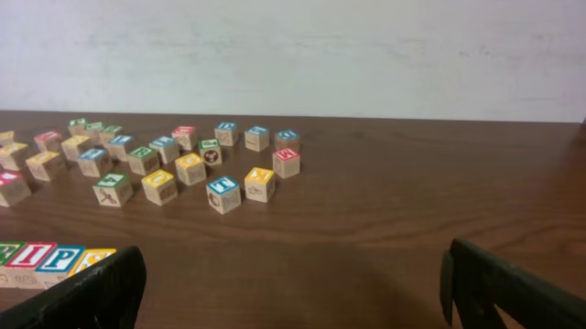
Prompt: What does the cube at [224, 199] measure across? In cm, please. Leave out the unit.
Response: 4.3

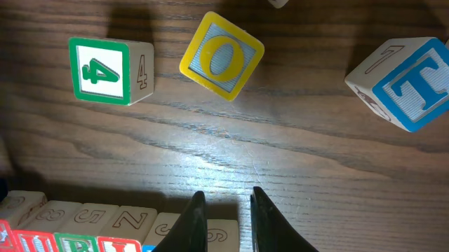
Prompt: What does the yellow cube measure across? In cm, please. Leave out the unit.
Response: 3.0

